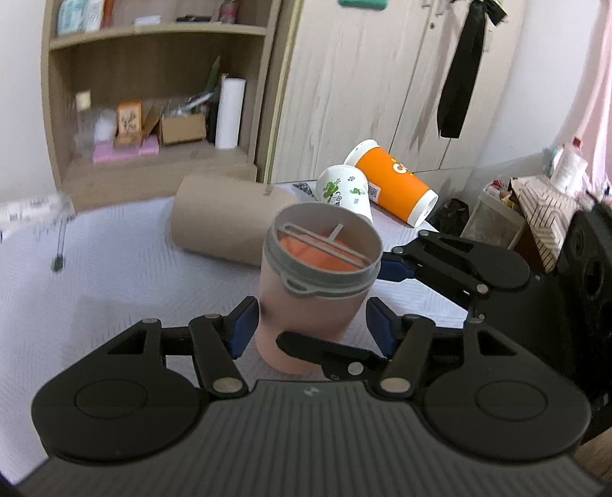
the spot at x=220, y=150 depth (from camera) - 0.673 m
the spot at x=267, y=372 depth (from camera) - 0.190 m
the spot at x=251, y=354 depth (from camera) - 0.200 m
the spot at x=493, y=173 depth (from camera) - 1.198 m
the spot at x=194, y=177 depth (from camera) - 0.235 m
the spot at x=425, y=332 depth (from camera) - 0.085 m
